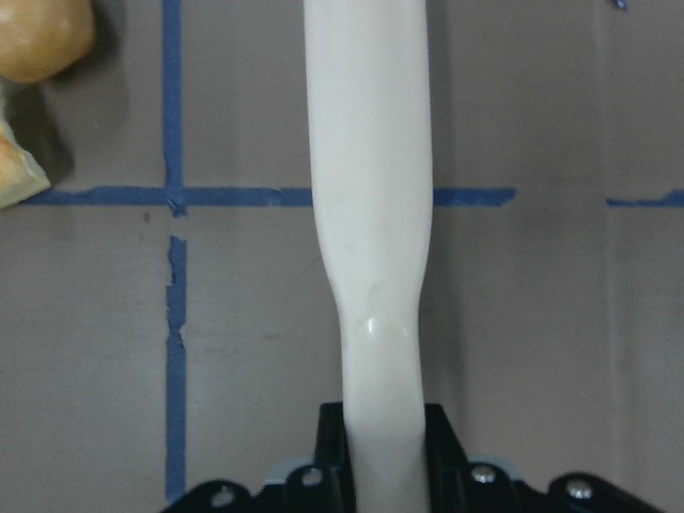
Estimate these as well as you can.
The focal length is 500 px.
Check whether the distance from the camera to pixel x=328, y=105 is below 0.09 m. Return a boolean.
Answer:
False
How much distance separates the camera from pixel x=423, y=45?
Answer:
0.158 m
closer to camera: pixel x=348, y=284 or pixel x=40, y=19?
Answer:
Pixel x=348, y=284
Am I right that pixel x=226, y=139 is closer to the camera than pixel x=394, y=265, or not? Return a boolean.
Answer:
False
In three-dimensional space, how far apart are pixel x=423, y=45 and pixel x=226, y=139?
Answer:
0.136 m
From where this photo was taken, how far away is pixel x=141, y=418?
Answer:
0.253 m
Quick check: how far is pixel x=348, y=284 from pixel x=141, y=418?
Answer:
0.163 m
